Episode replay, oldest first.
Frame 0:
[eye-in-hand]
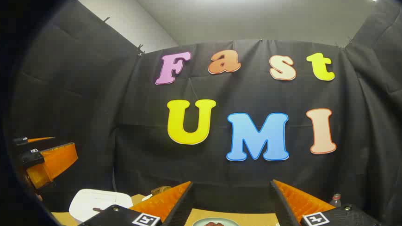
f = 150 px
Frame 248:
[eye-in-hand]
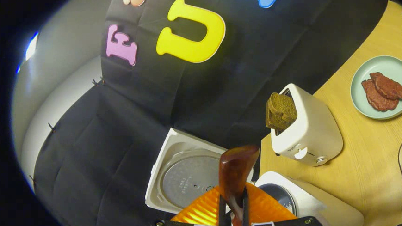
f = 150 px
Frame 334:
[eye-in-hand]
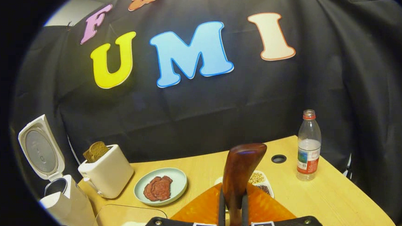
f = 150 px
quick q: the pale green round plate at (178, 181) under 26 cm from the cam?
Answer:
No
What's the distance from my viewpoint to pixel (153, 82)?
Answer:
Roughly 65.1 cm.
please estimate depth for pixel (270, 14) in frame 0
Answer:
About 157.7 cm from the camera.
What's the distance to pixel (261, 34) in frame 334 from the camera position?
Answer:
54.7 cm from the camera.
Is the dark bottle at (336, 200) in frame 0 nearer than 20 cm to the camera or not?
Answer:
No
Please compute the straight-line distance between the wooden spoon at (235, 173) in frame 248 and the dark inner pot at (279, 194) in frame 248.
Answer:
Approximately 22.4 cm.
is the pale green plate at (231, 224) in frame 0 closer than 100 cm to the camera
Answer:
Yes
